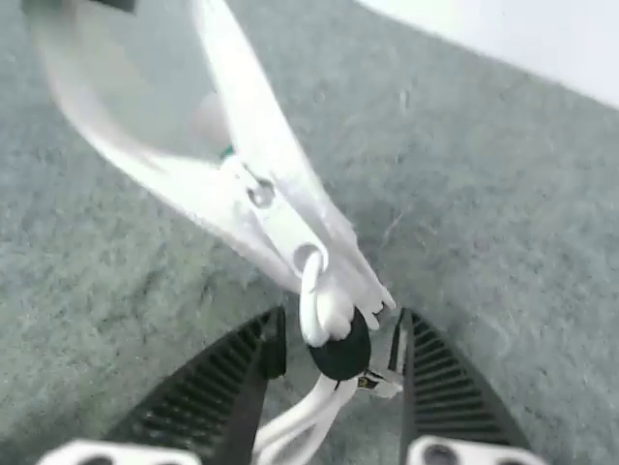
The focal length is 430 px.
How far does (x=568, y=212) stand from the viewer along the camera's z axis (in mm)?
301

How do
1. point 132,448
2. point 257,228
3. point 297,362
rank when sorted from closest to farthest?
point 132,448 → point 257,228 → point 297,362

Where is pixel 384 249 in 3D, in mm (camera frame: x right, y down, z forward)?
(44, 11, 286)

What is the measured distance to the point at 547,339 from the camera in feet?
0.84

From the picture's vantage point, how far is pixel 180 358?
25.0cm

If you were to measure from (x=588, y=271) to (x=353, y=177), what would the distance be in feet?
0.54

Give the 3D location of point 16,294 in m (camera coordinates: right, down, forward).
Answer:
(-0.187, 0.038, 0.271)

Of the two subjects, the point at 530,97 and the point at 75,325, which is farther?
the point at 530,97

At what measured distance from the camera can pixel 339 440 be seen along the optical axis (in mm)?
228

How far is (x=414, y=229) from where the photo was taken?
0.965 feet

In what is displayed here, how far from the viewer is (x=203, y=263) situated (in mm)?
281

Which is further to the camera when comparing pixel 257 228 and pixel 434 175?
pixel 434 175

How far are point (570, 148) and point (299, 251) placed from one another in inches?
11.53

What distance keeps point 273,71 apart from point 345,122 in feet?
0.28

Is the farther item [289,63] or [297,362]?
[289,63]

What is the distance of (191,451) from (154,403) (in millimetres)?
15

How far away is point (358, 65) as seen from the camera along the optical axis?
0.38 meters

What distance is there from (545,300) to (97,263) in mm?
282

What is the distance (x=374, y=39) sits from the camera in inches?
15.54

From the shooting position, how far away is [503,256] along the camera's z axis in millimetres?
284

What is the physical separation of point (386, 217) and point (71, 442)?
224 millimetres

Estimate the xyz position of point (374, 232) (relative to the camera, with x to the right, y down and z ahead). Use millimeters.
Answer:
(38, 0, 292)

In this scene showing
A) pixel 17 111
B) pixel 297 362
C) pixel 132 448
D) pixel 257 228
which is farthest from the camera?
pixel 17 111
